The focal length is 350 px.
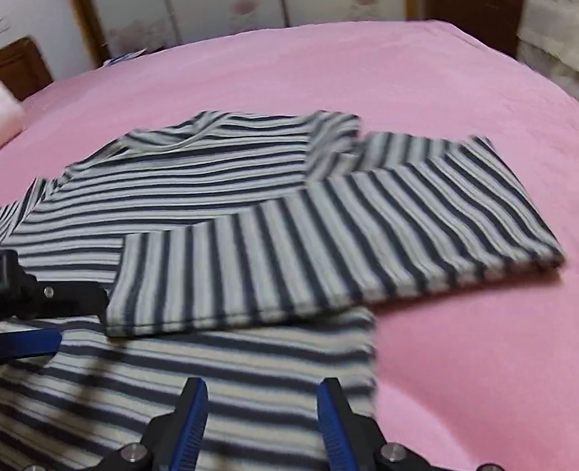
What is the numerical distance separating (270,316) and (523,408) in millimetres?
148

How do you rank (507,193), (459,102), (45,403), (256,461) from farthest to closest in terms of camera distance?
(459,102), (507,193), (45,403), (256,461)

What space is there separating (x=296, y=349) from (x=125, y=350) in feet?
0.339

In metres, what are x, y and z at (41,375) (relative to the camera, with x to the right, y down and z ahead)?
(-0.167, 0.087, 0.172)

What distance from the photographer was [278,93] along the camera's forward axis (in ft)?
1.622

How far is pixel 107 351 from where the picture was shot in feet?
0.597

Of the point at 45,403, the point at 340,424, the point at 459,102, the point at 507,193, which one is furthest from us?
the point at 459,102

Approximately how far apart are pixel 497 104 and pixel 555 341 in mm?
371

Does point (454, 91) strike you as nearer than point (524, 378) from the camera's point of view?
No

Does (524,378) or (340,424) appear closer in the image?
(340,424)

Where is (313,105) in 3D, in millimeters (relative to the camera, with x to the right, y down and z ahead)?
(33, -171, 427)

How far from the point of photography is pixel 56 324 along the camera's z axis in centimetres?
20.4

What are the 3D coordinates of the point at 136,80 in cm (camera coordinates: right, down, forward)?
(-45.4, -50.5, 92.1)

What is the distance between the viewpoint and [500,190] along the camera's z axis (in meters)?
0.226

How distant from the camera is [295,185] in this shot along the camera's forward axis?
0.277 metres

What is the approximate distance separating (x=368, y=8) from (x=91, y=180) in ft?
6.425

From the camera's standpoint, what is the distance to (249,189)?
0.286 meters

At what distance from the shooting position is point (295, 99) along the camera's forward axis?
1.502ft

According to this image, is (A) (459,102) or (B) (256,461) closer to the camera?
(B) (256,461)

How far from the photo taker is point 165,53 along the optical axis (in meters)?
1.279

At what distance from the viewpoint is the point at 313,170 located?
0.288 metres

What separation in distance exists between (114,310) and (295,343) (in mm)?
120

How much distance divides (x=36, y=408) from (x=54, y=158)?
50.9 cm
